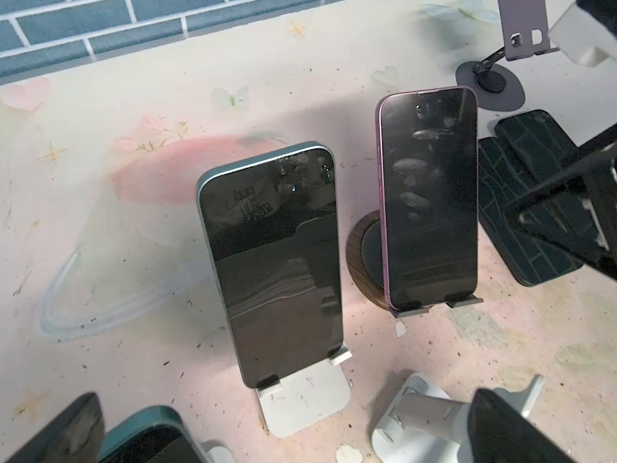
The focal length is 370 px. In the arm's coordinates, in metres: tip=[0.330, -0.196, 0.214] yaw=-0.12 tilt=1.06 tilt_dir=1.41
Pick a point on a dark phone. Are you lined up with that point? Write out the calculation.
Dark phone: at (265, 199)
Where the gripper would land if lowered straight down: (264, 429)
Gap right in the picture ≈ -0.006 m
Gap up in the picture ≈ 0.082 m
Picture right, in the arm's axes = (cos(yaw), sin(yaw)) = (cos(-0.12), sin(-0.12)) = (0.993, -0.120)
Picture up, in the arm's axes = (-sin(yaw), cos(yaw)) = (0.120, 0.993)
Move = gap right × picture right + gap up × picture up = -0.006 × (0.993, -0.120) + 0.082 × (0.120, 0.993) = (0.004, 0.082) m
New position = tip + move = (0.330, -0.196) + (0.004, 0.082) = (0.334, -0.114) m
Distance to move = √(0.004² + 0.082²) = 0.082 m
Lined up (within 0.02 m)? 0.082 ≥ 0.02, so no
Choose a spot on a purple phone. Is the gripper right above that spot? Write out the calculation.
Purple phone: at (426, 121)
Where the gripper would land if lowered straight down: (264, 429)
Gap right in the picture ≈ 0.100 m
Gap up in the picture ≈ 0.158 m
Picture right, in the arm's axes = (cos(yaw), sin(yaw)) = (cos(-0.12), sin(-0.12)) = (0.993, -0.120)
Picture up, in the arm's axes = (-sin(yaw), cos(yaw)) = (0.120, 0.993)
Move = gap right × picture right + gap up × picture up = 0.100 × (0.993, -0.120) + 0.158 × (0.120, 0.993) = (0.118, 0.145) m
New position = tip + move = (0.330, -0.196) + (0.118, 0.145) = (0.448, -0.051) m
Distance to move = √(0.118² + 0.145²) = 0.187 m
Lined up (within 0.02 m)? 0.187 ≥ 0.02, so no
